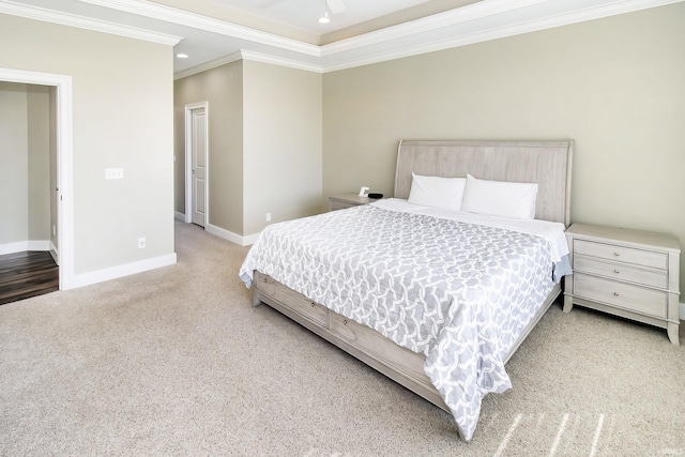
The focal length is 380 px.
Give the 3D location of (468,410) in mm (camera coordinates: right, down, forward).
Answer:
(600, 869, 1812)

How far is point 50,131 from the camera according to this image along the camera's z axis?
15.3 ft

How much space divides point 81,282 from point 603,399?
4.53 meters

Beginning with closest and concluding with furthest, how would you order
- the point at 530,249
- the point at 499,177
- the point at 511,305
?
the point at 511,305
the point at 530,249
the point at 499,177

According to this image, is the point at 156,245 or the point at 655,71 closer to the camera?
the point at 655,71

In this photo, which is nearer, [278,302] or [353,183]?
[278,302]

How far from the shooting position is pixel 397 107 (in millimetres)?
5008

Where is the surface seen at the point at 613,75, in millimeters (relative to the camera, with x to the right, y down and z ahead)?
(2384, -1345, 3334)

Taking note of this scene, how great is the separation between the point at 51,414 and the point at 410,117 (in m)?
4.47

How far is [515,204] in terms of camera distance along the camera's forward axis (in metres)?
3.66

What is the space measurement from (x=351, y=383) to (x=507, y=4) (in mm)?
3425

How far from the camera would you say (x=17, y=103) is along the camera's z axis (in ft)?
15.3

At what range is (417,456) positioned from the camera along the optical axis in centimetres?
180

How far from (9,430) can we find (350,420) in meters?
1.73

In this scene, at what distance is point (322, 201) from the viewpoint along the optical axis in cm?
631

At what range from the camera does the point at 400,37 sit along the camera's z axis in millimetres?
4297

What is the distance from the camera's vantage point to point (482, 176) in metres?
4.12

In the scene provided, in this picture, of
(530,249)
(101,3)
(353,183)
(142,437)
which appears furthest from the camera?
(353,183)

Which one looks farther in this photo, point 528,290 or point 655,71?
point 655,71

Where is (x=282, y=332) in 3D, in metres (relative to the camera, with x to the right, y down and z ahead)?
(-0.47, 0.81, 2.98)

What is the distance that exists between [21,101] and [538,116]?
6011 millimetres

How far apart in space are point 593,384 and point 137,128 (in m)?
4.65

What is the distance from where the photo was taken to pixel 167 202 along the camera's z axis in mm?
4531
